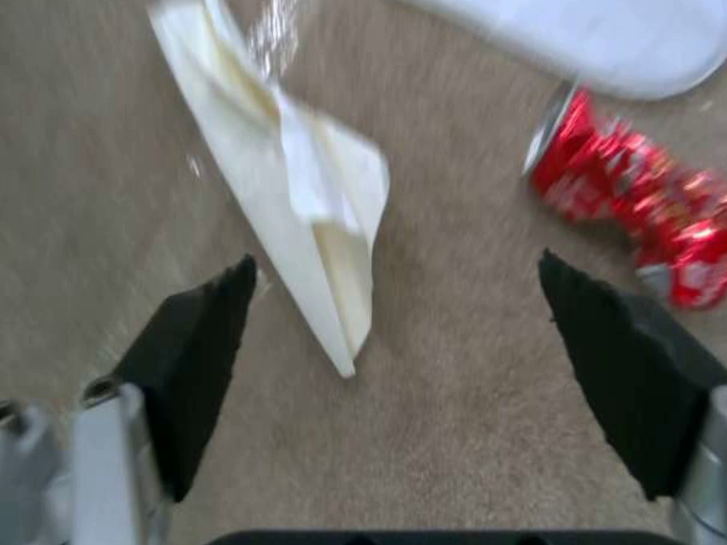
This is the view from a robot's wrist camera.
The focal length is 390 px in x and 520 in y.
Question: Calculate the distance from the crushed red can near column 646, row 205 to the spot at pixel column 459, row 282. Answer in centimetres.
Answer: Approx. 11.2 centimetres

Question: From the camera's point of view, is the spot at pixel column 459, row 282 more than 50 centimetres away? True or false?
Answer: False

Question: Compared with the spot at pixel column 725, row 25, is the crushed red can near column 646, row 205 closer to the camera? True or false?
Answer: True

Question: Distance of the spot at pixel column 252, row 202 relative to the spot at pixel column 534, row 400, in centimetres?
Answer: Approx. 21.4 centimetres

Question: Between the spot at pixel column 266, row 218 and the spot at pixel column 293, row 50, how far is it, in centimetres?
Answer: Approx. 11.0 centimetres

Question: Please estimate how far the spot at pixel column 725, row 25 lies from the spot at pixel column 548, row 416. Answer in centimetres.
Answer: Approx. 23.2 centimetres

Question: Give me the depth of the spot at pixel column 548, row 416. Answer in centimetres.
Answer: Approx. 24.8 centimetres

